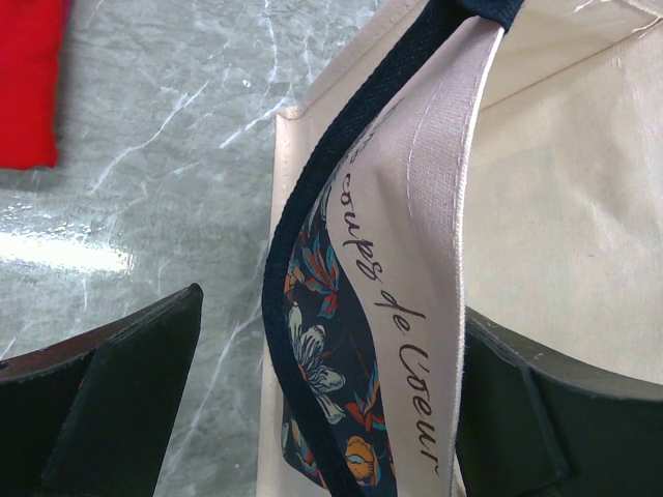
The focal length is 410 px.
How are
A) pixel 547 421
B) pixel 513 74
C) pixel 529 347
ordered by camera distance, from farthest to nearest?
pixel 513 74 → pixel 529 347 → pixel 547 421

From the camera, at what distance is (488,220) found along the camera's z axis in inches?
12.94

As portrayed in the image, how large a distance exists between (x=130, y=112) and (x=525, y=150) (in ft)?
0.978

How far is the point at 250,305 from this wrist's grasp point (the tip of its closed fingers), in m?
0.189

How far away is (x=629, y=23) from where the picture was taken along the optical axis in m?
0.215

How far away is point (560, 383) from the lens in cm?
6.8

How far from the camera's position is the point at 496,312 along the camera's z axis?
12.41 inches

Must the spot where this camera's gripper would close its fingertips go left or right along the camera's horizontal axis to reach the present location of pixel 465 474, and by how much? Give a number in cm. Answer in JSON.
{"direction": "right", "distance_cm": 4.3}

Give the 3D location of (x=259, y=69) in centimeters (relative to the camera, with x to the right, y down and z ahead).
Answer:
(-6.3, -16.2, 36.1)

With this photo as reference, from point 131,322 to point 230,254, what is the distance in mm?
221

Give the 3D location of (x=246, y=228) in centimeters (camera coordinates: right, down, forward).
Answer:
(-6.9, -1.9, 33.5)

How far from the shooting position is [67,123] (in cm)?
28.3

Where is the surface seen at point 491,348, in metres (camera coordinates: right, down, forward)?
(0.038, 0.023, 0.094)

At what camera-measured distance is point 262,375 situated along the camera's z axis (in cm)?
32.4

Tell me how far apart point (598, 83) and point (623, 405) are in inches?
10.48

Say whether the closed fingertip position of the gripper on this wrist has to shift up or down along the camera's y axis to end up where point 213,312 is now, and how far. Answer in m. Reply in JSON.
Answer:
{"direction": "down", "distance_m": 0.030}

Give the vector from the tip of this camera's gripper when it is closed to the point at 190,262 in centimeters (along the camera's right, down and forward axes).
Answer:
(-10.1, -0.9, 16.1)

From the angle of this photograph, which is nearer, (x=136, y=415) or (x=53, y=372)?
(x=53, y=372)

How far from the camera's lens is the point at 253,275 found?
1.090 feet

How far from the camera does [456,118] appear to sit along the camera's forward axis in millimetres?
108

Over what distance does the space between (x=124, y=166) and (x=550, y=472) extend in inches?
12.31

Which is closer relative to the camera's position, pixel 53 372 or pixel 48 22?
pixel 53 372

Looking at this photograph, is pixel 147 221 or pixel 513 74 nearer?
pixel 513 74

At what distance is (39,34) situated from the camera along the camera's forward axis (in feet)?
0.788

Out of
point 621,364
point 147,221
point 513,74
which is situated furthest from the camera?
point 147,221

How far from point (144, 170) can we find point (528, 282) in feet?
0.979

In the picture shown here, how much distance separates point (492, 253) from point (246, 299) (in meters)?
0.202
